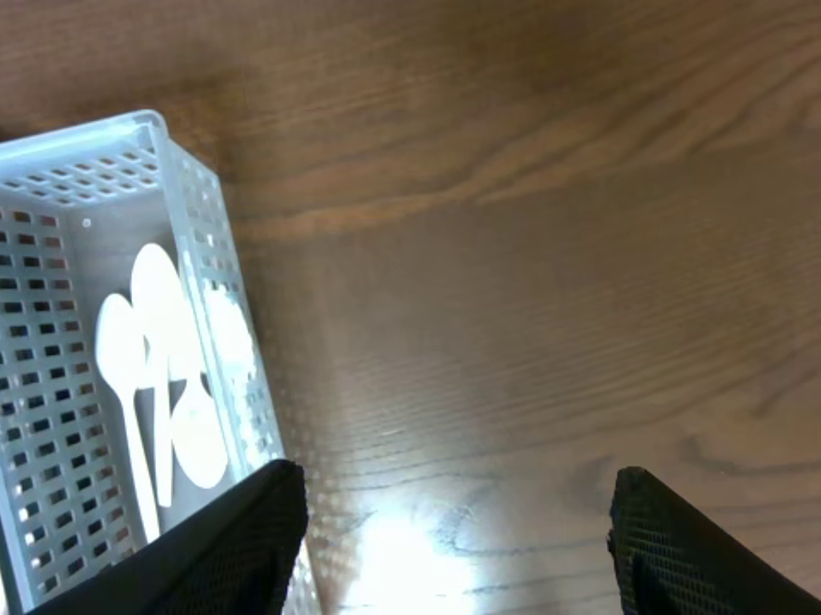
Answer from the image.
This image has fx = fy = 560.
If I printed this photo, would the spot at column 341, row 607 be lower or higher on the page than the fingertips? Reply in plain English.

The spot at column 341, row 607 is lower in the photo.

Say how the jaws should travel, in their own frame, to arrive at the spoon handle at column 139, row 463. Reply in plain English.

You'd move 0.205 meters left, 0.170 meters down and 0.208 meters forward.

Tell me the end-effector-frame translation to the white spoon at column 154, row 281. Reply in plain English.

Measured from the fingertips in the gripper's own frame, the white spoon at column 154, row 281 lies 0.190 meters left, 0.059 meters down and 0.249 meters forward.

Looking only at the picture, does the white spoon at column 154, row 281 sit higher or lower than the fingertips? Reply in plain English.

The white spoon at column 154, row 281 is higher in the picture.

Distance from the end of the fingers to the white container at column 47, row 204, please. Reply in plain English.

I'd put it at 0.359 meters.

